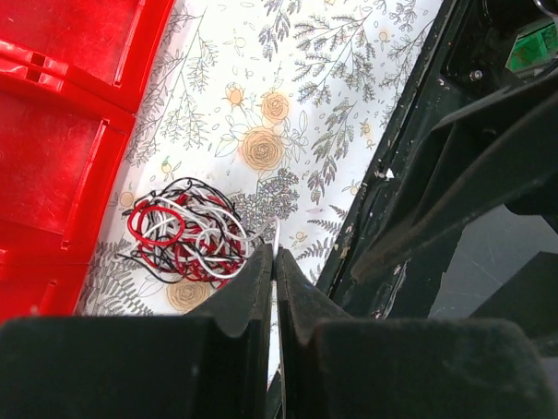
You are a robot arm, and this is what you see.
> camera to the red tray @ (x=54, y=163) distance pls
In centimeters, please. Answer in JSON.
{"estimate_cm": 29.0}
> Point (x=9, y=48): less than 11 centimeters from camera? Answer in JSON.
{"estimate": false}
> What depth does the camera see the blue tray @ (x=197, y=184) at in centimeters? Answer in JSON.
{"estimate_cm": null}
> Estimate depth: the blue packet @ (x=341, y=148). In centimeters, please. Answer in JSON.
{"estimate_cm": null}
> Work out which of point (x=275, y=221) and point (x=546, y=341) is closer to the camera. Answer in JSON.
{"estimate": "point (x=546, y=341)"}
